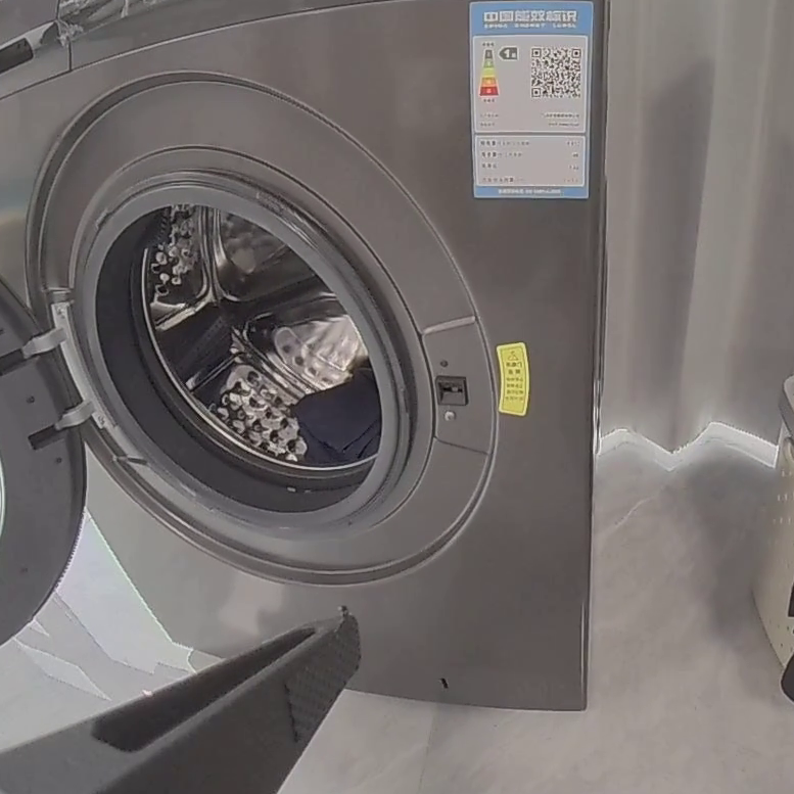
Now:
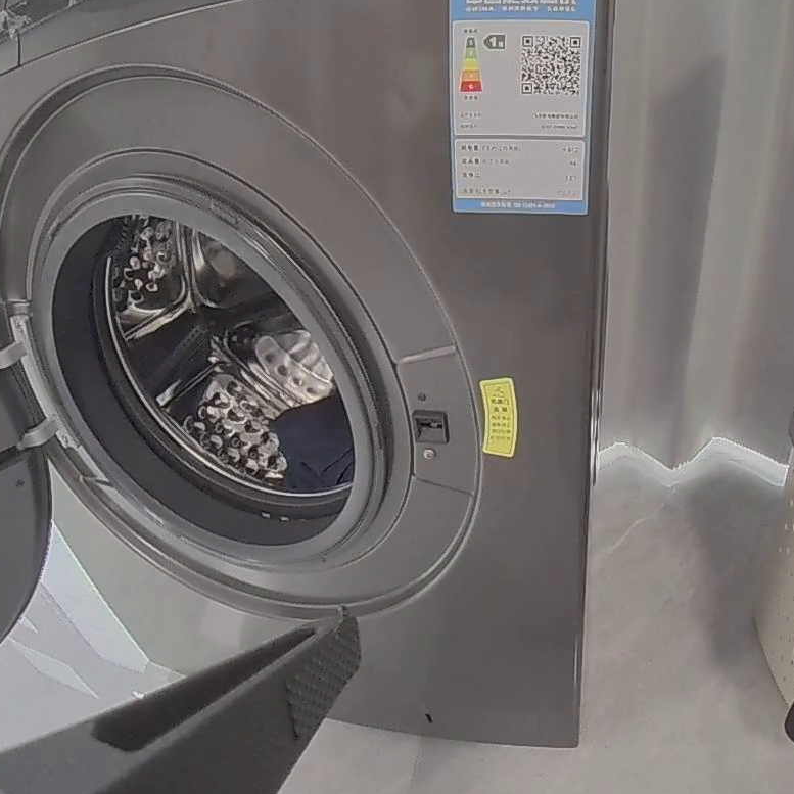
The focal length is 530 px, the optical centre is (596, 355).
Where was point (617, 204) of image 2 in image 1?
[615, 203]
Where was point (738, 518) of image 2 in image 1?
[735, 498]
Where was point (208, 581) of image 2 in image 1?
[236, 553]
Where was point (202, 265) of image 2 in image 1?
[223, 261]
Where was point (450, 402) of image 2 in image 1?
[469, 367]
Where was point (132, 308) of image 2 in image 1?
[157, 301]
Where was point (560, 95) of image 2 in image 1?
[564, 98]
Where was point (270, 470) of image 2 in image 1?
[290, 453]
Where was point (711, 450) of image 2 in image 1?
[709, 435]
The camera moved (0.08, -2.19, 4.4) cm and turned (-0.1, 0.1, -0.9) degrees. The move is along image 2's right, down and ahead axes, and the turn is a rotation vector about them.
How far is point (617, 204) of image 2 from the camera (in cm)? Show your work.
Same point in image 1: (615, 203)
Lens distortion: small
Without the rotation = (615, 203) rotated by (0.1, -0.1, 0.9) degrees = (616, 202)
Parallax in y = 202 - 204 = -2 px, too small to triangulate
Depth by eye: about 83.2 cm
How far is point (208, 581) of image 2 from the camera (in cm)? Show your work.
Same point in image 1: (236, 553)
Lens distortion: too large to triangulate
Depth by eye: about 41.5 cm
